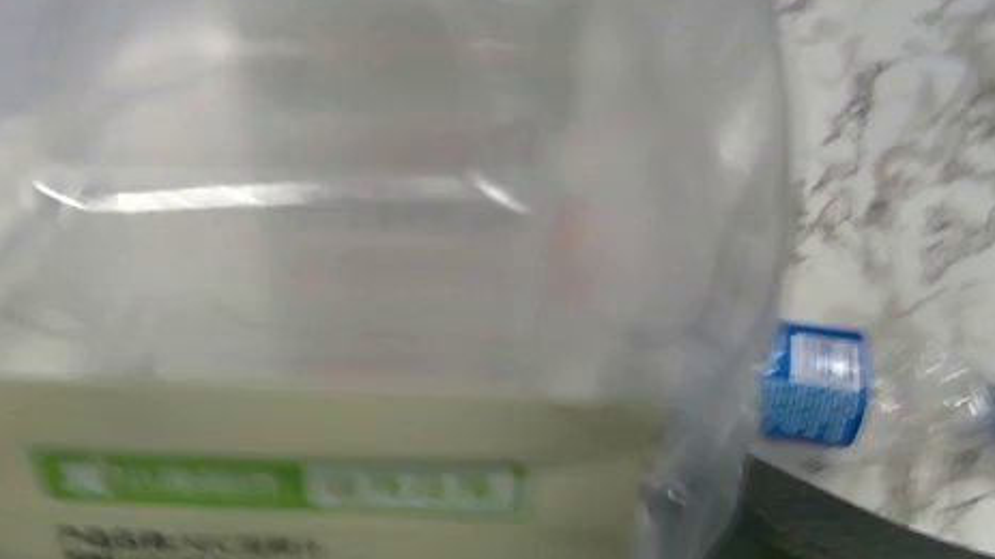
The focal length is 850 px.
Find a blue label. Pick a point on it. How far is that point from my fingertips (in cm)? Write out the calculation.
Where the fingertips would meet: at (379, 401), depth ≈ 14.9 cm
Blue label: at (819, 379), depth ≈ 40.8 cm
Forward = object depth - fingertip depth = 40.8 - 14.9 = 25.9 cm
Right of the fingertips ≈ 20.3 cm
Down from the fingertips ≈ 2.3 cm
Total distance = √(forward² + right² + down²) = √(25.9² + 20.3² + 2.3²) = 33.0 cm
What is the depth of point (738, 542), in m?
0.080
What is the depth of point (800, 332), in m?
0.422
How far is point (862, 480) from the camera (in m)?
0.435
